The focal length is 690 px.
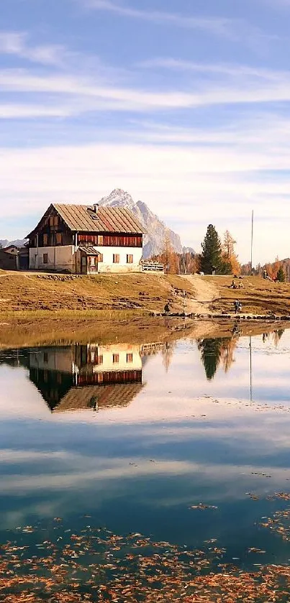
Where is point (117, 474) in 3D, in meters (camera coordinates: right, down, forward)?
(-0.80, 5.08, 20.38)

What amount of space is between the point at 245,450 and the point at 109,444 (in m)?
4.66

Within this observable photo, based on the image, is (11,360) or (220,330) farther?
(220,330)

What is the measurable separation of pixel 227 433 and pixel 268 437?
1554mm

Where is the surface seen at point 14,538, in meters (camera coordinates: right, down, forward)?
(-2.91, 5.28, 15.45)

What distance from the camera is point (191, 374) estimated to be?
135 feet

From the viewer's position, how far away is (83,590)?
512 inches

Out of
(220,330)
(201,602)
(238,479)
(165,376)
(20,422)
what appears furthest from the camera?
(220,330)

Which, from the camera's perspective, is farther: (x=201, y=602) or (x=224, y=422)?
(x=224, y=422)

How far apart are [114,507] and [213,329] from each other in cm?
5483

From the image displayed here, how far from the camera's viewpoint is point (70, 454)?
22.7 metres

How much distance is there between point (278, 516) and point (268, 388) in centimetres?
1953

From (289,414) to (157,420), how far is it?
226 inches

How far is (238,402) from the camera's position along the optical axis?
1268 inches

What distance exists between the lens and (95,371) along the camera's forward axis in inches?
1646

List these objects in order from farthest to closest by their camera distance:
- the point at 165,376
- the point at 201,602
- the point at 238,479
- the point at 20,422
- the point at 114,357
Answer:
the point at 114,357
the point at 165,376
the point at 20,422
the point at 238,479
the point at 201,602

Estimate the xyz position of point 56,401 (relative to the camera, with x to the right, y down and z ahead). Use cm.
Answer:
(-411, 465, 3228)

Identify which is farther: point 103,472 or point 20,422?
point 20,422

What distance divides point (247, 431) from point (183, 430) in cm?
242

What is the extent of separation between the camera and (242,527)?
1634 cm

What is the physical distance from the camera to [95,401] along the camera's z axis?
32.4m

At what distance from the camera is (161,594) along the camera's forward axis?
42.5 ft

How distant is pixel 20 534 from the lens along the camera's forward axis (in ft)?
51.5
